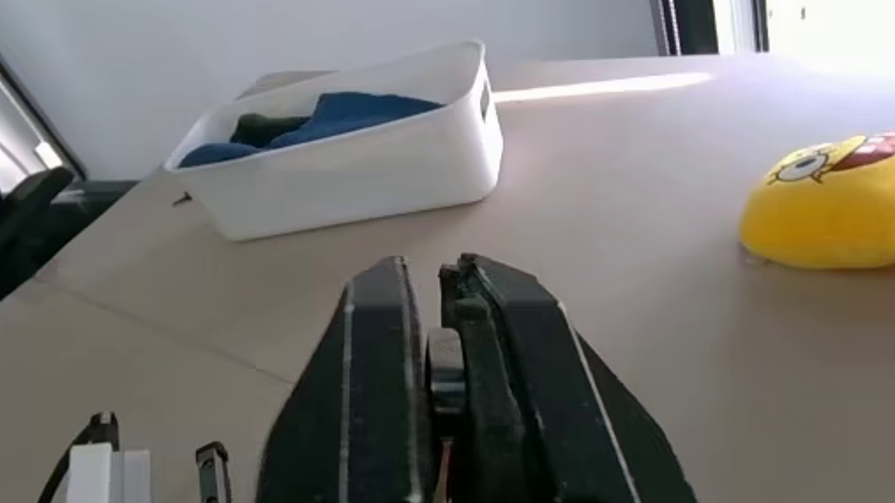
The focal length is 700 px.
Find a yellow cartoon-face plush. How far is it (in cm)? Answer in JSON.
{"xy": [844, 202], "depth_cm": 31.6}
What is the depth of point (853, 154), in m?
0.323
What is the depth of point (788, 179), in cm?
34.2
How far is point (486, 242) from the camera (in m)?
0.456
